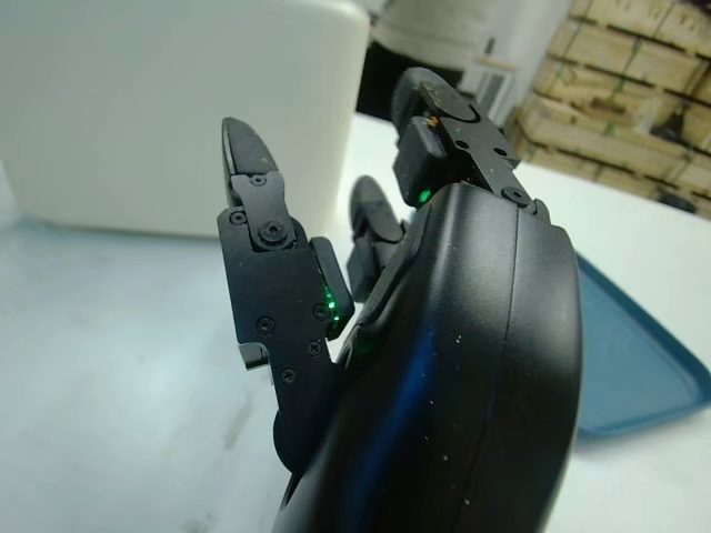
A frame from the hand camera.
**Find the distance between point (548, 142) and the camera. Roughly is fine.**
Approx. 1.6 m.

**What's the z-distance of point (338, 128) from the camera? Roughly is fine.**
Approx. 0.2 m.

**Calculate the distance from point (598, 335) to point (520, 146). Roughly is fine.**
Approx. 1.8 m.

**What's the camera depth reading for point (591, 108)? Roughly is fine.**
Approx. 1.5 m.

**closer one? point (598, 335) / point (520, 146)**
Point (598, 335).

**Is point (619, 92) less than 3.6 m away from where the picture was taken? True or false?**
True.

